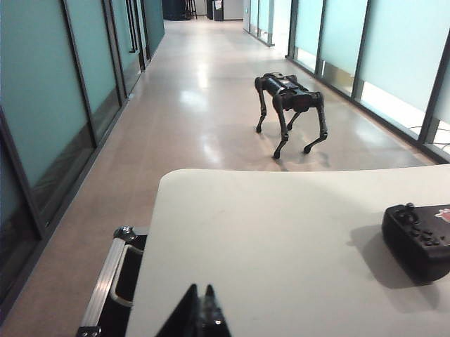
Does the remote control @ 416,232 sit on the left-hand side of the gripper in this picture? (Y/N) N.
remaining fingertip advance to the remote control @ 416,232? 9.3 in.
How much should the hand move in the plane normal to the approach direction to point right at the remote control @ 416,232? 9.0 in to the right, 6.8 in down.
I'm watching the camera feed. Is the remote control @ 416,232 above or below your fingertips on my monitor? Above.
